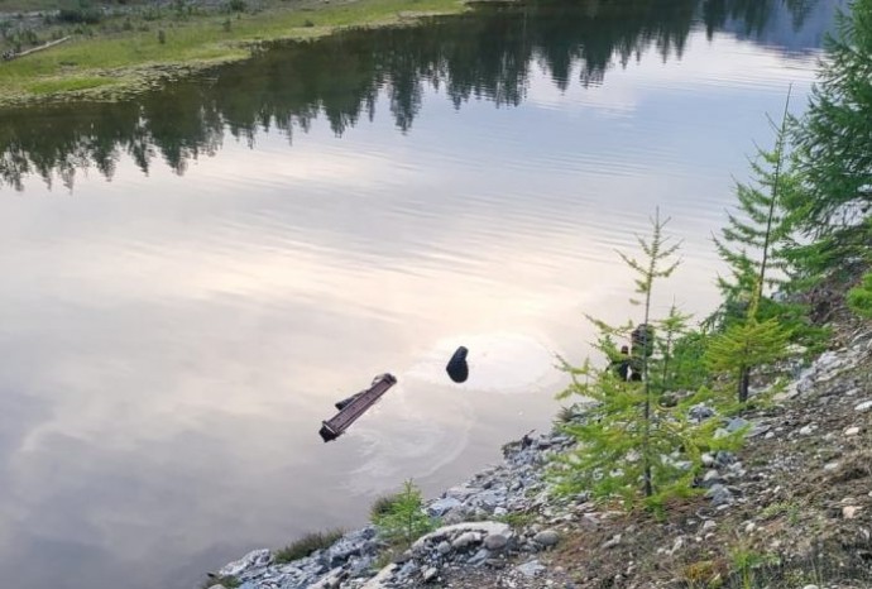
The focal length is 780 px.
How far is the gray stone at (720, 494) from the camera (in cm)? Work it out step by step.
Edge pixels: (714, 483), (726, 504)
Physical size ≈ 28.7 cm
Size in pixels = √((726 - 714)² + (504 - 483)²) = 24 px
Distance from the camera = focal length × physical size / size in pixels = 780 × 28.7 / 24 = 932.8 cm
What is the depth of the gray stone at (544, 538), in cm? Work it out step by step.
Edge pixels: (533, 541), (559, 535)
Physical size ≈ 35.9 cm
Size in pixels = √((559 - 533)² + (541 - 535)²) = 27 px
Distance from the camera = focal length × physical size / size in pixels = 780 × 35.9 / 27 = 1037.1 cm
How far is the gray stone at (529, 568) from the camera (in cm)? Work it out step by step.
Edge pixels: (517, 572), (544, 565)
Physical size ≈ 35.4 cm
Size in pixels = √((544 - 517)² + (572 - 565)²) = 28 px
Distance from the camera = focal length × physical size / size in pixels = 780 × 35.4 / 28 = 986.1 cm
